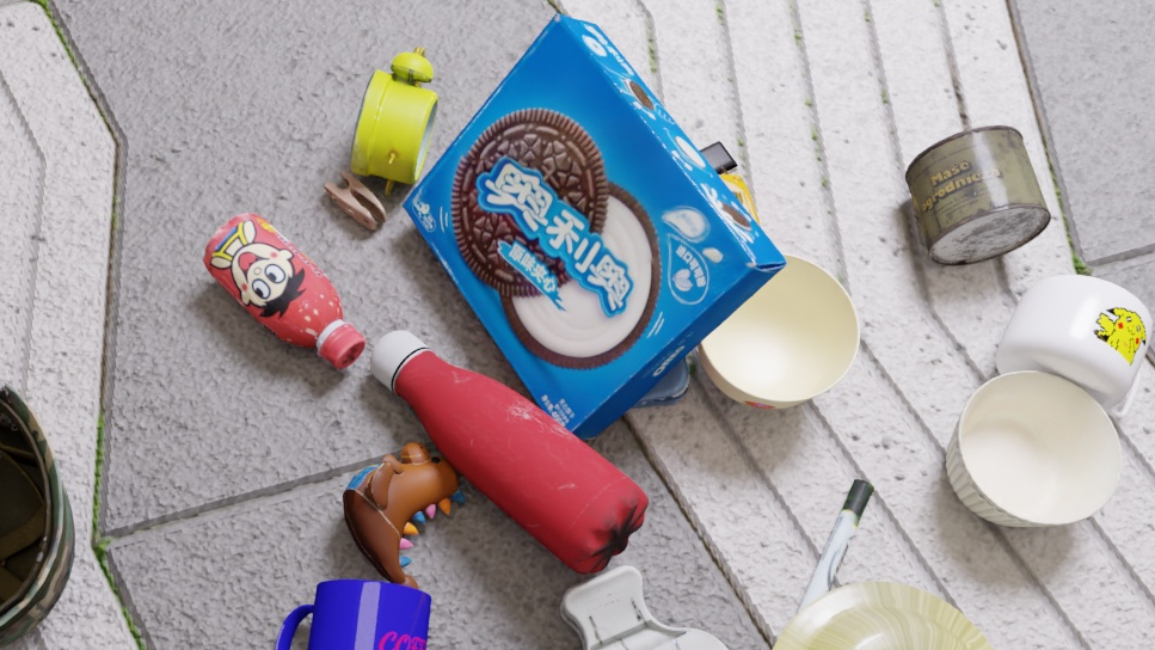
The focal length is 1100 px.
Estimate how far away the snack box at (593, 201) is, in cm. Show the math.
Edge pixels: (481, 106), (685, 356)
True size parallel to the image plane ≈ 23.4 cm
Apparent size = √((685 − 481)² + (356 − 106)²) = 323 px
Distance = focal length × true size / apparent size = 1100 × 23.4 / 323 = 79.7 cm
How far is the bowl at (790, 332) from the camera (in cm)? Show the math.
Edge pixels: (730, 399), (843, 287)
True size parallel to the image plane ≈ 11.9 cm
Apparent size = √((843 − 730)² + (399 − 287)²) = 159 px
Distance = focal length × true size / apparent size = 1100 × 11.9 / 159 = 82.3 cm
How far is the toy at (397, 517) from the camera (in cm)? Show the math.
Edge pixels: (423, 446), (371, 564)
True size parallel to the image plane ≈ 9.3 cm
Apparent size = √((423 − 371)² + (564 − 446)²) = 129 px
Distance = focal length × true size / apparent size = 1100 × 9.3 / 129 = 79.3 cm
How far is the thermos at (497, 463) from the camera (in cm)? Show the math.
Edge pixels: (379, 340), (627, 545)
True size parallel to the image plane ≈ 23.1 cm
Apparent size = √((627 − 379)² + (545 − 340)²) = 322 px
Distance = focal length × true size / apparent size = 1100 × 23.1 / 322 = 78.9 cm
